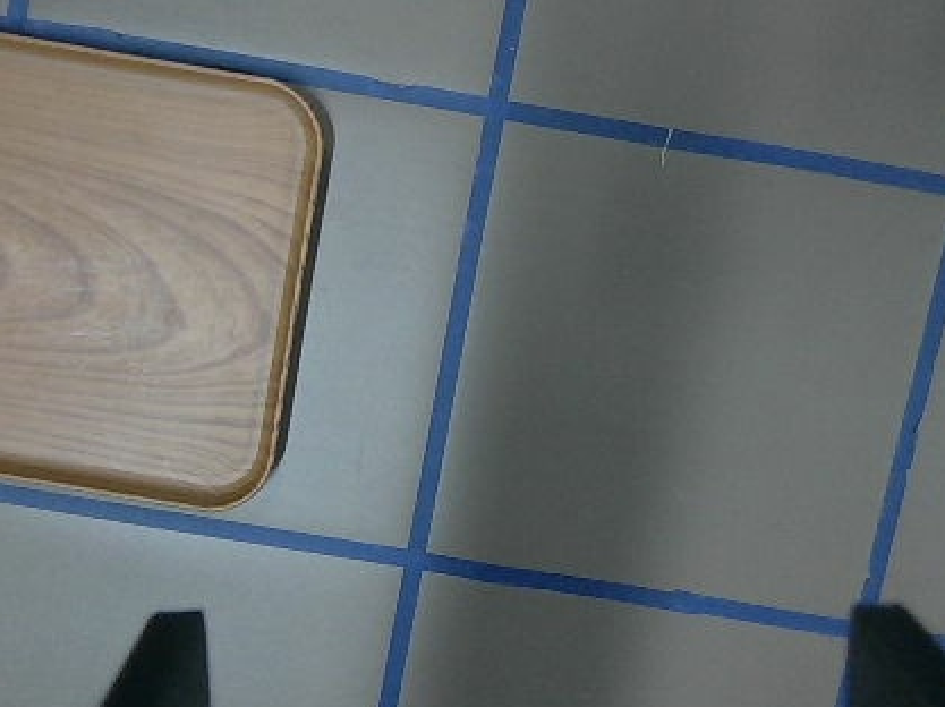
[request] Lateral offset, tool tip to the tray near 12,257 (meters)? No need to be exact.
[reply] 0.23 left
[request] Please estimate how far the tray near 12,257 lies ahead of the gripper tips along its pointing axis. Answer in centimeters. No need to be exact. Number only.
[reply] 38
